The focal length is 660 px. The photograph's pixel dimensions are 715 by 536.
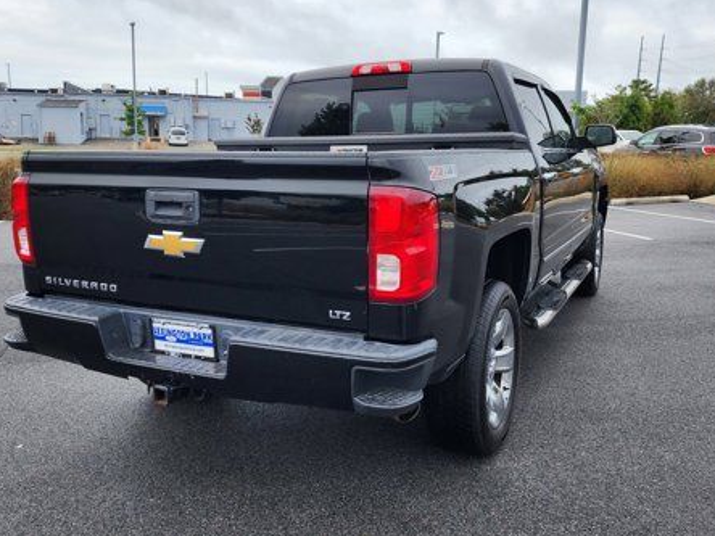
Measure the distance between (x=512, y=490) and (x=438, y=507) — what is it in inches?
14.7

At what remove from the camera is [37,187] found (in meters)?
3.00

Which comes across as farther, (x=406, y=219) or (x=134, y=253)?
(x=134, y=253)

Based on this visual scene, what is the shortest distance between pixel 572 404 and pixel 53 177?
3059 mm

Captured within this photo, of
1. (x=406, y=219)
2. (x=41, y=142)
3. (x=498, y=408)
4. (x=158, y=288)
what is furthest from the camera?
(x=41, y=142)

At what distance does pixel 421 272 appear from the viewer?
2.42m

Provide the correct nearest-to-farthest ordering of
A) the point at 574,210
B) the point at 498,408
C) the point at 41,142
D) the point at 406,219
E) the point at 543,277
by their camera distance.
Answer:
the point at 406,219 → the point at 498,408 → the point at 543,277 → the point at 574,210 → the point at 41,142

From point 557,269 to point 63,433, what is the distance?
3.46 metres

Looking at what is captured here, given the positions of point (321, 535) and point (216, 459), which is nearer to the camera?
point (321, 535)

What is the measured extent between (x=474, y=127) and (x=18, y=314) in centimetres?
273

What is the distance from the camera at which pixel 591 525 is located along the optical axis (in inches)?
108

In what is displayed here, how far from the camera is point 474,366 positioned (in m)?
2.95

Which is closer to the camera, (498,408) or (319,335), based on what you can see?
(319,335)

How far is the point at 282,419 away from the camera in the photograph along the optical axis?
3.68 metres

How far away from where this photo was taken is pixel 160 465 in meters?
3.15

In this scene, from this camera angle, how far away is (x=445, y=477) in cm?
309

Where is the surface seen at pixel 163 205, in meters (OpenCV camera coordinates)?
(-0.81, -0.26, 2.73)

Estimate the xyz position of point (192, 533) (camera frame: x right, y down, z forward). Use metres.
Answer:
(-0.65, 1.05, 2.63)

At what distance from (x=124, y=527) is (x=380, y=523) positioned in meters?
1.03

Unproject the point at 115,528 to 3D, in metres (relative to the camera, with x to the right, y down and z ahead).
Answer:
(-0.97, 1.04, 2.64)

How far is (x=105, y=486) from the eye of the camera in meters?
2.95

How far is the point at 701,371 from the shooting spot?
457cm

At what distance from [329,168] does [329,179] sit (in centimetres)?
4
